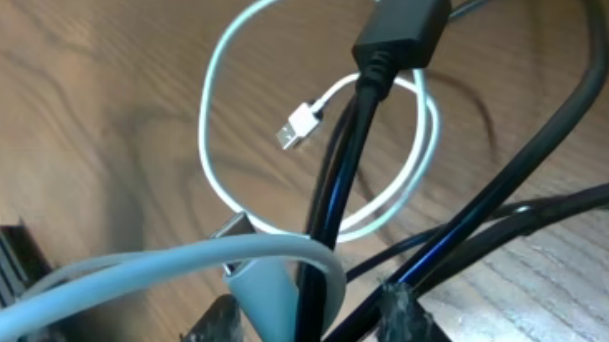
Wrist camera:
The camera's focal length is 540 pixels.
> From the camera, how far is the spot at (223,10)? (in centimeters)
35.1 cm
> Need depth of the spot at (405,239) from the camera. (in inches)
9.6 in
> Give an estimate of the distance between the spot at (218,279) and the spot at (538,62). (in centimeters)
21.5 cm
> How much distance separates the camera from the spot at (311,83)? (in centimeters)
29.1 cm
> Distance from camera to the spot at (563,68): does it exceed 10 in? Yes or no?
no
